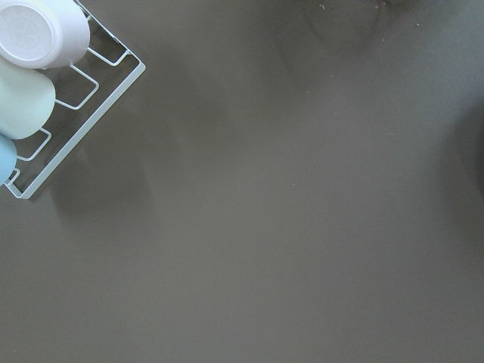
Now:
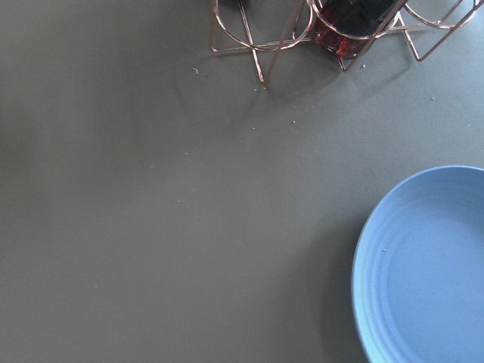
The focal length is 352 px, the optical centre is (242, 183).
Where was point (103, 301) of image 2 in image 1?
[298, 194]
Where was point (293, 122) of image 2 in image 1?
[417, 24]
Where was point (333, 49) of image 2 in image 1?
out of view
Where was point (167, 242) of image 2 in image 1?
[334, 145]
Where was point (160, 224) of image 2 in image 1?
[325, 133]
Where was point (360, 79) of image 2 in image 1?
out of view
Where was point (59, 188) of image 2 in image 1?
[246, 123]
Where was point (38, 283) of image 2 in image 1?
[251, 189]
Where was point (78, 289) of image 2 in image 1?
[279, 188]
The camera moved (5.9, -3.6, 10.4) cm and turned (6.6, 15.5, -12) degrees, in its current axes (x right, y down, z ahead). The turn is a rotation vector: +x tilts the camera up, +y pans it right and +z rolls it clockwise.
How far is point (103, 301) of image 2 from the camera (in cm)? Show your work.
Same point in image 1: (298, 194)
Lens distortion: small
Without the rotation = (298, 194) rotated by (-6.6, -15.5, 12) degrees = (195, 236)
Parallax in x = 195 - 103 = 92 px
Pixels from centre = 195 - 242 = -47 px
Depth = (focal length * move right - pixels from centre * move ahead) / parallax = (352 * 5.9 - (-47) * 10.4) / 92 = (2076.8 - (-488.8)) / 92 = 2565.6 / 92 = 27.9 cm
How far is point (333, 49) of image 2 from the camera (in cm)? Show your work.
Same point in image 1: out of view, so can't triangulate
Depth by eye ~ 35.7 cm
